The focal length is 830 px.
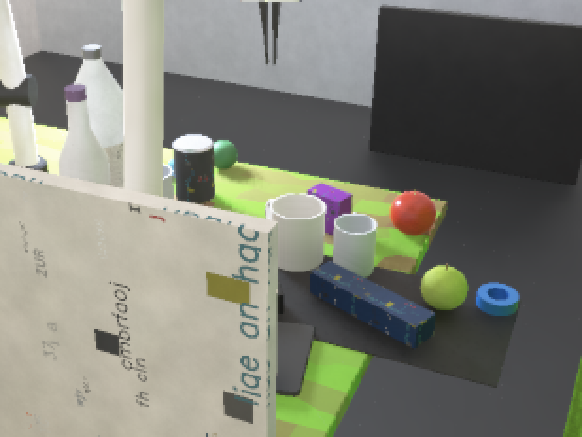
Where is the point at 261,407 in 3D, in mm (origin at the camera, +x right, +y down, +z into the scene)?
(-26, 166, 726)

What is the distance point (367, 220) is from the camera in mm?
1306

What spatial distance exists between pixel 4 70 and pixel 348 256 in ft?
2.296

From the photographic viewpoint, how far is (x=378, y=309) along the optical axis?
1164 millimetres

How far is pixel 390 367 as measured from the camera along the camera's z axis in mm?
2335

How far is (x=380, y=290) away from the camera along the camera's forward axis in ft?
3.934

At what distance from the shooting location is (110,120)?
132.7cm

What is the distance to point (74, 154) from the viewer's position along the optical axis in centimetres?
119.0

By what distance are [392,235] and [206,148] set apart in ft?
1.173

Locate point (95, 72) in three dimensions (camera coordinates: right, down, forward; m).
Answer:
(-0.312, -0.232, 1.303)

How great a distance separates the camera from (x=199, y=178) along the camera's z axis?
1.474m

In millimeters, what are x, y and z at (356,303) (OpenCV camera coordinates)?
(93, 122, 1193)

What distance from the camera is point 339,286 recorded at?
1.206 meters

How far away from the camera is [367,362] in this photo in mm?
1141
